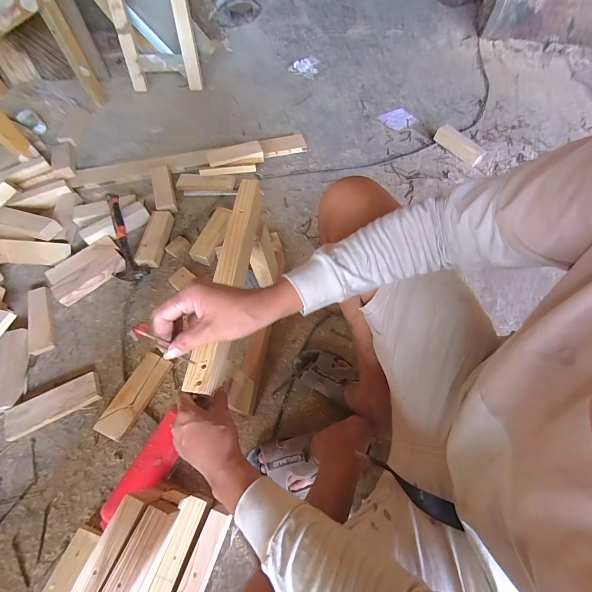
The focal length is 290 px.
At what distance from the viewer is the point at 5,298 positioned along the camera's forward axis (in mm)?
825

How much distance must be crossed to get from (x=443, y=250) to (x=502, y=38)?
193.9cm

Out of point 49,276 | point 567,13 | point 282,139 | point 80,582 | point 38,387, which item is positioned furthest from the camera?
point 567,13

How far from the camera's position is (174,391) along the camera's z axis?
707 mm

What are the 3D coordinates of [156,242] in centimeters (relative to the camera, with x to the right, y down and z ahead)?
(-41.9, -16.1, 88.5)

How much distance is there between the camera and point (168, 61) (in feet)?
4.35

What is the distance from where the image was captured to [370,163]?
111.0cm

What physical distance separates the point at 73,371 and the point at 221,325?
0.65 meters

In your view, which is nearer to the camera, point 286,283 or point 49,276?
point 286,283

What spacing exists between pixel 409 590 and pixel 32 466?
78.1 centimetres

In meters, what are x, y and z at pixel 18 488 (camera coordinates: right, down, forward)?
(-0.579, 0.402, 0.620)

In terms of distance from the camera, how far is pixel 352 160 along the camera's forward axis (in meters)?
1.12

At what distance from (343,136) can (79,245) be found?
1054 mm

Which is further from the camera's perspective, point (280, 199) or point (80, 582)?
point (280, 199)

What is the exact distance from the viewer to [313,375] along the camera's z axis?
0.68 metres

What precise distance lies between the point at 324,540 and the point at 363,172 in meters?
1.08

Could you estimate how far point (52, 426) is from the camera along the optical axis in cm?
67.3

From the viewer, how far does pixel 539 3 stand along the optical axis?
1.37 m

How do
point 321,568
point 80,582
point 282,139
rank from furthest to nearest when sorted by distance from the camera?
point 282,139 > point 80,582 > point 321,568

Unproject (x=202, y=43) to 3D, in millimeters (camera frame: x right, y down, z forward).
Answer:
(-415, -1128, 1312)

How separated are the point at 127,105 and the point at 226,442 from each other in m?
1.63

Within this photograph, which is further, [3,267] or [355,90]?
[355,90]

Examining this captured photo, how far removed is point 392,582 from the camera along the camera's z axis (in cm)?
25.9
